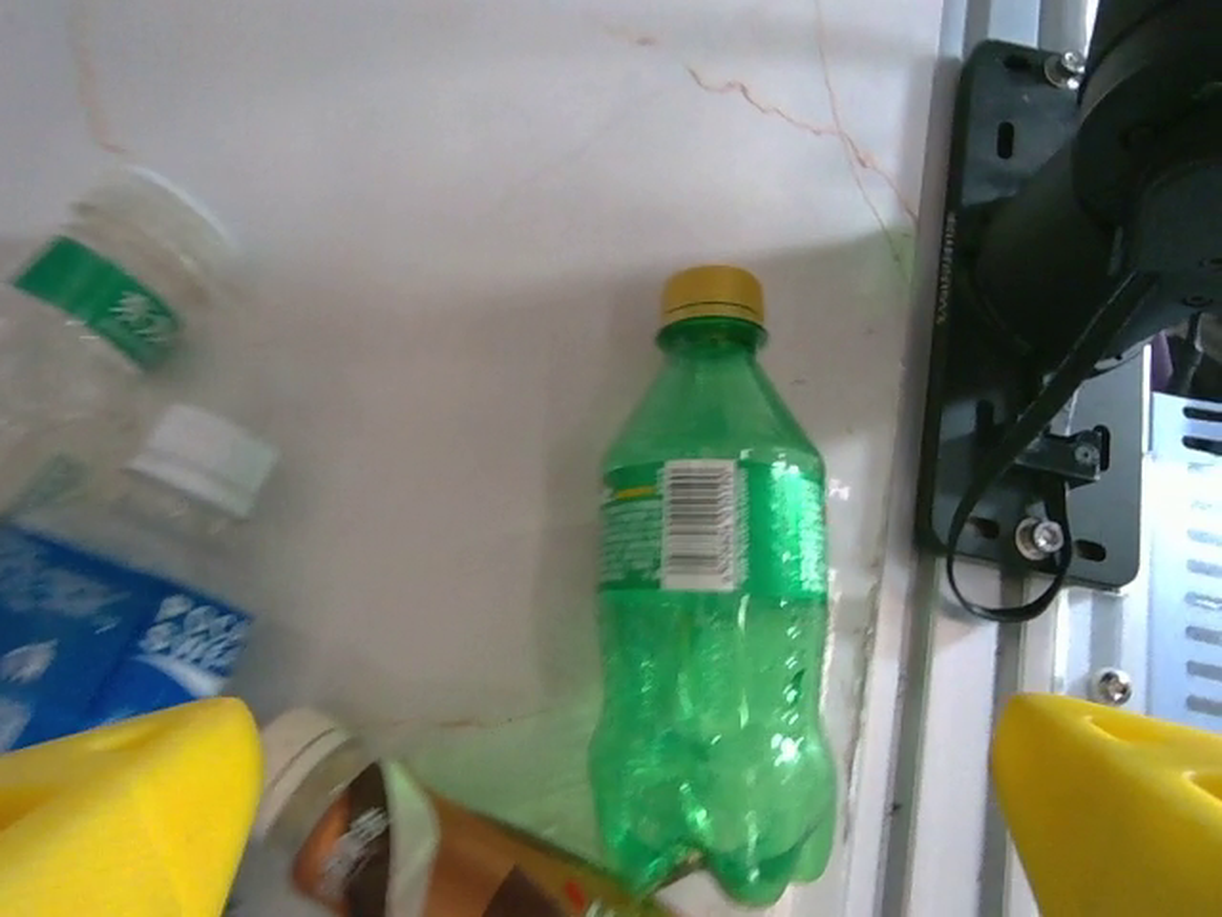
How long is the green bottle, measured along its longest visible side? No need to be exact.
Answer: 15 cm
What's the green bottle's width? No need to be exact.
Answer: 6 cm
